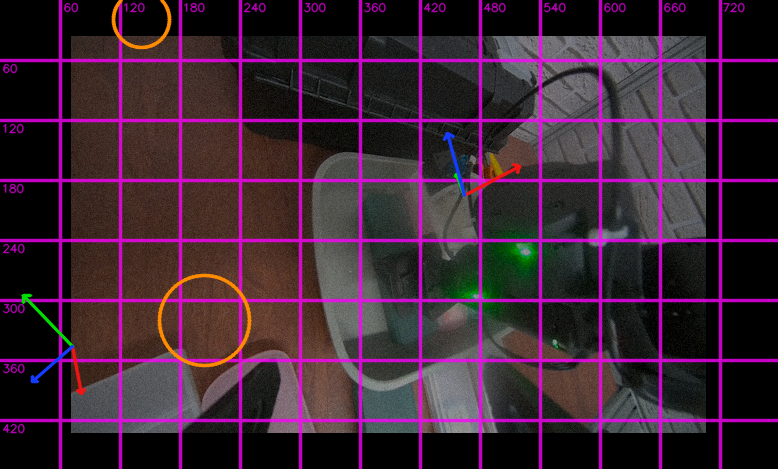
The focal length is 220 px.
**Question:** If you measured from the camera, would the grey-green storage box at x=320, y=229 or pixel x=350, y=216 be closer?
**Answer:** the grey-green storage box at x=320, y=229

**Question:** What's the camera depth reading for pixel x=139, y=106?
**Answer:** 0.238 m

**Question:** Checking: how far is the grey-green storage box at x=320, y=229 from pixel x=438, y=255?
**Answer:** 0.129 m

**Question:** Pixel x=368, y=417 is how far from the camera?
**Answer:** 0.241 m

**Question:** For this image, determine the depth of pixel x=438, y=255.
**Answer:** 0.241 m

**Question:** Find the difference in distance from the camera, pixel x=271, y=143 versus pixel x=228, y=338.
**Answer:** 0.079 m

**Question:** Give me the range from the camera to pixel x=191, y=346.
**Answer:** 0.204 m

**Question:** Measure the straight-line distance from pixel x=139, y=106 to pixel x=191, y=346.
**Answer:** 0.243 m

